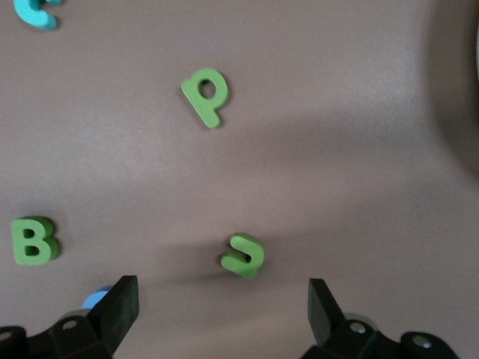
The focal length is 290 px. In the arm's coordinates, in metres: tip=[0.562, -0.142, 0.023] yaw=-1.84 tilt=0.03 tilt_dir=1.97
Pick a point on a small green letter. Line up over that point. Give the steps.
Small green letter: at (205, 106)
Spot straight below the gripper: (227, 271)
Gap right in the picture ≈ -0.010 m
Gap up in the picture ≈ 0.106 m
Picture right, in the arm's axes = (cos(yaw), sin(yaw)) = (cos(-1.84), sin(-1.84)) = (-0.266, -0.964)
Picture up, in the arm's axes = (-sin(yaw), cos(yaw)) = (0.964, -0.266)
Move = gap right * picture right + gap up * picture up = -0.010 * (-0.266, -0.964) + 0.106 * (0.964, -0.266) = (0.105, -0.019) m
Goal = tip + move = (0.562, -0.142) + (0.105, -0.019) = (0.667, -0.161) m
Distance to move = sqrt(0.105^2 + (-0.019)^2) = 0.107 m
Lined up before the move (within 0.02 m)? 0.107 >= 0.02, so no
